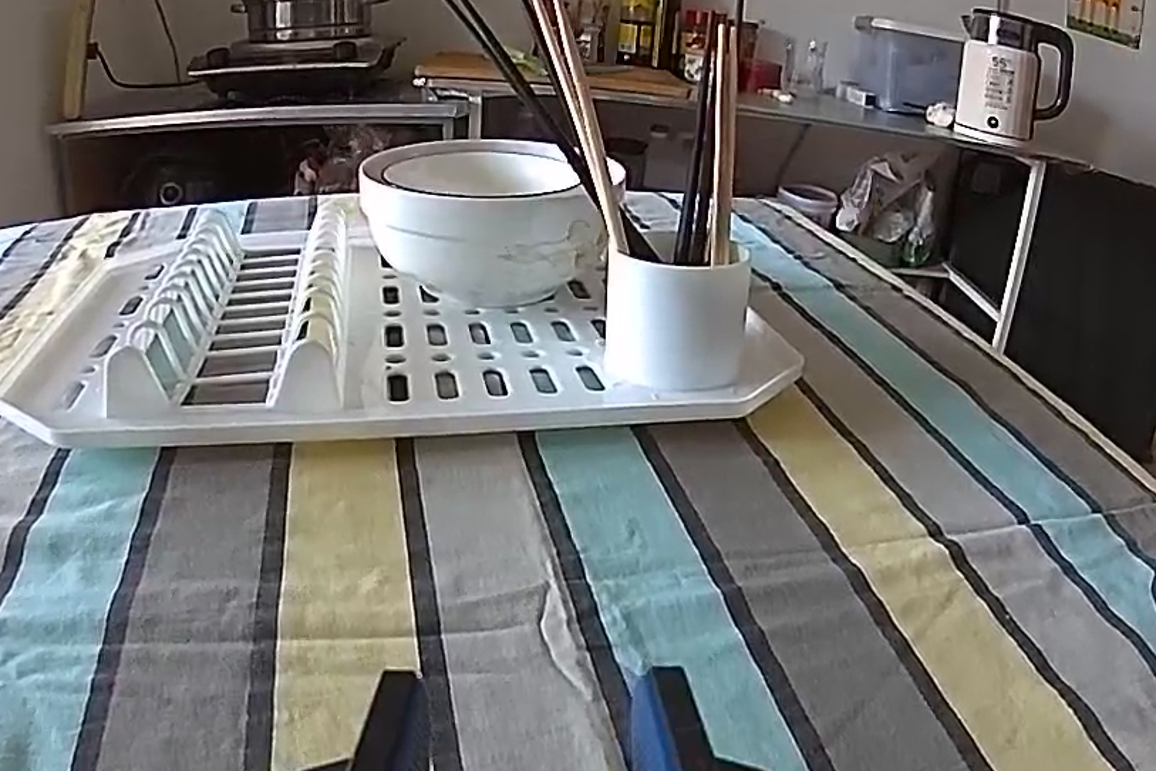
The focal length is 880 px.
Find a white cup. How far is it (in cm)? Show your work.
Location: (677, 322)
Endpoints: (606, 315), (744, 319)
Size in the image = √((744 − 606)² + (319 − 315)²) = 138 px
Physical size ≈ 6.3 cm
Depth = focal length × physical size / size in the image = 880 × 6.3 / 138 = 40.2 cm
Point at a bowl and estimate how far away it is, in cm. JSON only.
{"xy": [486, 219], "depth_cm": 42.9}
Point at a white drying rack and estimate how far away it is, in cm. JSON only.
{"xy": [219, 335], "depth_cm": 44.4}
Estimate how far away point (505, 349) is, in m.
0.442
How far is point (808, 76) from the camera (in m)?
1.510
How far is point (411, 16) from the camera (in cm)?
160.5
